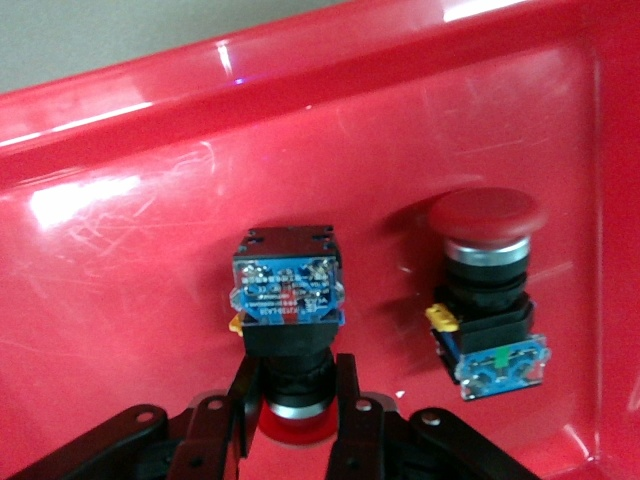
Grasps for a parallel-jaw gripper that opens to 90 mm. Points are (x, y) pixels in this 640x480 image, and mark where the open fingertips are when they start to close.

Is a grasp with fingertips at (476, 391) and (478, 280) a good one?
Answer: No

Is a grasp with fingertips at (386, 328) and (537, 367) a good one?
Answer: Yes

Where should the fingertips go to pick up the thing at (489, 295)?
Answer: [[393, 305], [532, 272]]

